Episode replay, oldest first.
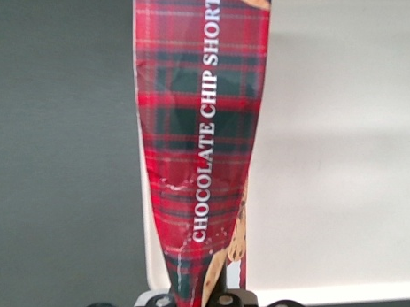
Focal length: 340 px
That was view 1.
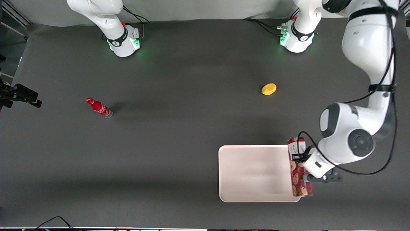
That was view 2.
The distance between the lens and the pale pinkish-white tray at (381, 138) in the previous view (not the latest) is 28.4 cm.
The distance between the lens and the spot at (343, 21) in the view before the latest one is 27.1 cm.
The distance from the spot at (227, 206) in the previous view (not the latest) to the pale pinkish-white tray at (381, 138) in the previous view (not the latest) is 23.1 cm.
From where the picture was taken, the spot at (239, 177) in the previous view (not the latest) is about 10.3 cm away.
